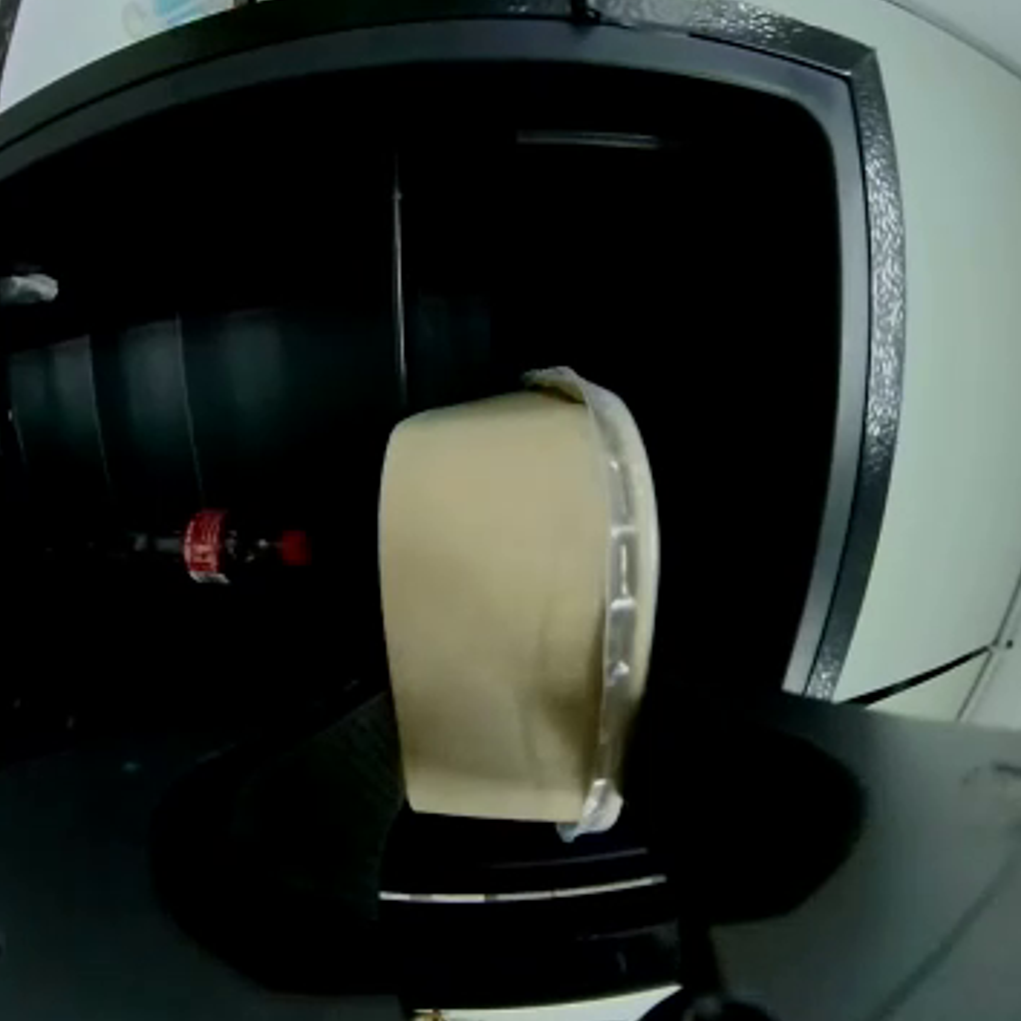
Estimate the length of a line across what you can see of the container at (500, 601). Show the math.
Real span ≈ 5.1 cm
Edge pixels: (382, 602), (656, 602)
Span in the image = 656 - 382 = 274 px
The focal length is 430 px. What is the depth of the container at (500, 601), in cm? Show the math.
Distance = focal length × real span / span in the image = 430 × 5.1 / 274 = 8.0 cm
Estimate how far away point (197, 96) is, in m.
0.10
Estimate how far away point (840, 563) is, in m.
0.13
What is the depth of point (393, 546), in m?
0.08
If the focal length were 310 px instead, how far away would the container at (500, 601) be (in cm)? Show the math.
Distance = focal length × real span / span in the image = 310 × 5.1 / 274 = 5.8 cm
